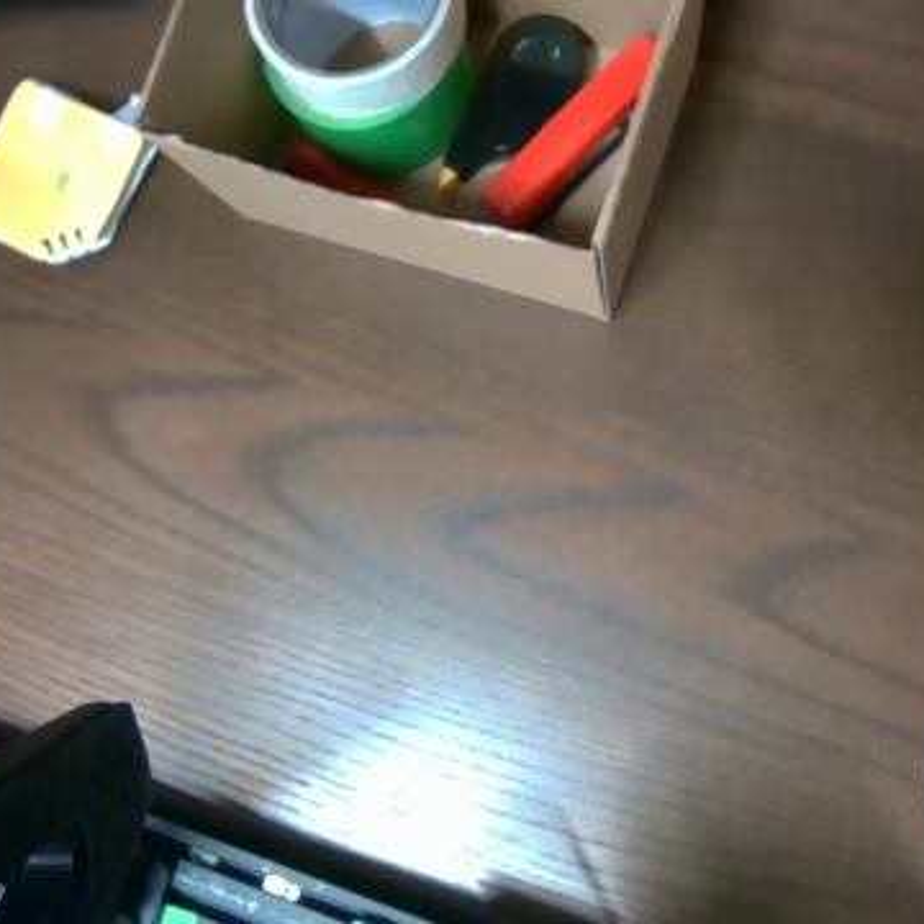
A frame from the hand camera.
<question>To get the white tape roll farther from the gripper, should someone slide it left or right in the camera image?</question>
<answer>left</answer>
<question>Would pushing the white tape roll toward the gripper mean moving it leftward in the camera's view?</question>
<answer>no</answer>
